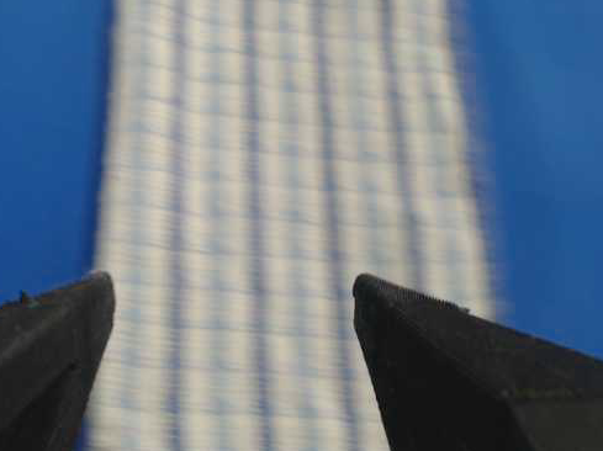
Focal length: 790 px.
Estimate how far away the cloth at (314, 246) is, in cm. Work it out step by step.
Actual span ~ 13.7 cm
Opposite edges: (97, 244), (488, 248)
Span in pixels = sqrt((488 - 97)**2 + (248 - 244)**2) = 391 px
Depth = focal length * actual span / span in pixels = 790 * 13.7 / 391 = 27.7 cm
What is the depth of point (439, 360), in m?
0.112
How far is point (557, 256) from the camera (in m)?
0.280
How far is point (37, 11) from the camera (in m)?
0.295
